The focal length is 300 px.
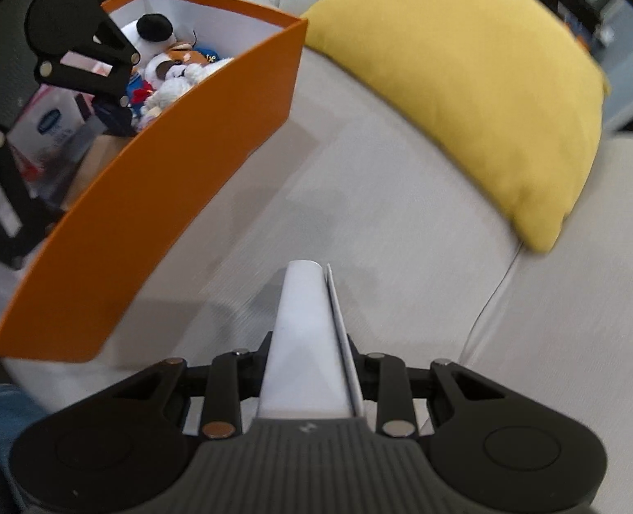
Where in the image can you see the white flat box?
(311,340)

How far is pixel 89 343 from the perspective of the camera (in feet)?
0.60

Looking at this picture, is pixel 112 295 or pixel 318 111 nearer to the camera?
pixel 112 295

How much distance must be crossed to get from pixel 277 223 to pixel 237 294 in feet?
0.23

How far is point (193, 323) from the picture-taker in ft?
0.72

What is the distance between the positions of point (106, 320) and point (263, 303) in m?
0.13

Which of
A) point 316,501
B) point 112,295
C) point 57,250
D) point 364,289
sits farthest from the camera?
point 364,289

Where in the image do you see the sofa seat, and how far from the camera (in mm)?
(397, 222), 284 mm

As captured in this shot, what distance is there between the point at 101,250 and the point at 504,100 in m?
0.39

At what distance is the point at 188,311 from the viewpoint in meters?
0.22

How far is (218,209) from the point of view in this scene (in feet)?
0.81

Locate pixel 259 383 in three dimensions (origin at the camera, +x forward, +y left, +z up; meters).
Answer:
(0.090, 0.018, -0.040)

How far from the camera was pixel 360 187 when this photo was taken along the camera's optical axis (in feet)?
0.93

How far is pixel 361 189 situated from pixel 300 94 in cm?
13.1

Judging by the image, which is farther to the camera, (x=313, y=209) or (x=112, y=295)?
(x=313, y=209)

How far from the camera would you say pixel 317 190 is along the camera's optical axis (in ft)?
0.89

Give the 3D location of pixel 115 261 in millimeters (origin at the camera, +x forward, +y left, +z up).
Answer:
(173, 136, -1)

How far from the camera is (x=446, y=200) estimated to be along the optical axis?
0.31 metres

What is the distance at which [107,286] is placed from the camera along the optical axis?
0.18 metres
